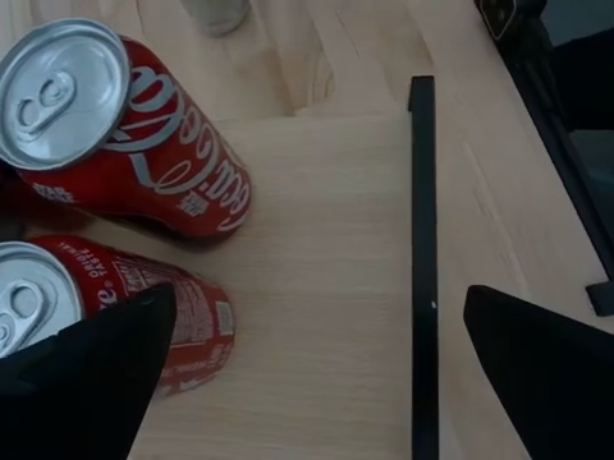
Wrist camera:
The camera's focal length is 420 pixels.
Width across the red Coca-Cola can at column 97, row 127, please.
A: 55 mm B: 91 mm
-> A
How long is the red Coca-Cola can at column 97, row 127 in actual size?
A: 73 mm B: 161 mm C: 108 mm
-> C
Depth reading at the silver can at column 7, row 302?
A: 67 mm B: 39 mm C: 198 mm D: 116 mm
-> D
